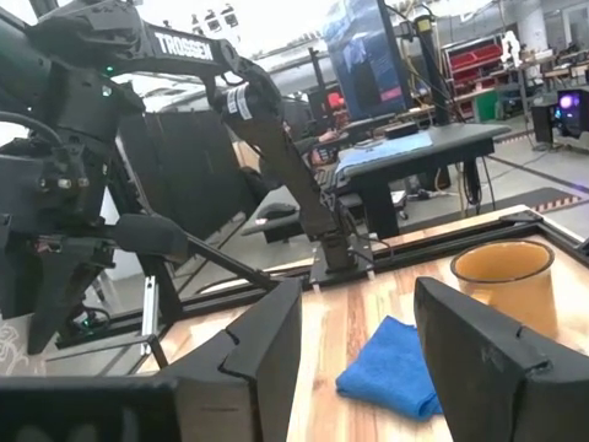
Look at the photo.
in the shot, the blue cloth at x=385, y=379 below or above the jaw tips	below
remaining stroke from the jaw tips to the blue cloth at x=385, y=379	10.3 in
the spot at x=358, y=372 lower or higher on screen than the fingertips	lower
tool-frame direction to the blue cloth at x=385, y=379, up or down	down
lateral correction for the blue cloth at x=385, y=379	right
